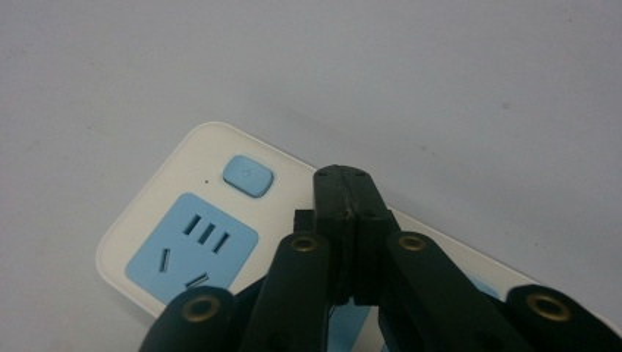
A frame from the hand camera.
what is distance of the small pale blue rounded button located at (250, 175) to the camera
(Unit: cm)
Answer: I'd say 11.6 cm.
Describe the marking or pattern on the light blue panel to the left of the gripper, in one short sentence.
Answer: It has a group of dark slots, with three parallel ones and two more set at angles.
Which is nearer to the camera, would you say: the spot at pixel (503, 57) or the spot at pixel (377, 326)?
Answer: The spot at pixel (377, 326), it seems.
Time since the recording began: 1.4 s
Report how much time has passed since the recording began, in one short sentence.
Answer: 1.4 s have passed since the recording began.
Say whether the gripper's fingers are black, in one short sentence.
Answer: Yes, the gripper's fingers are black.
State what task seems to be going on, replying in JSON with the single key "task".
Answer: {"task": "positioning the gripper over a power strip, possibly to grasp it or press its button"}
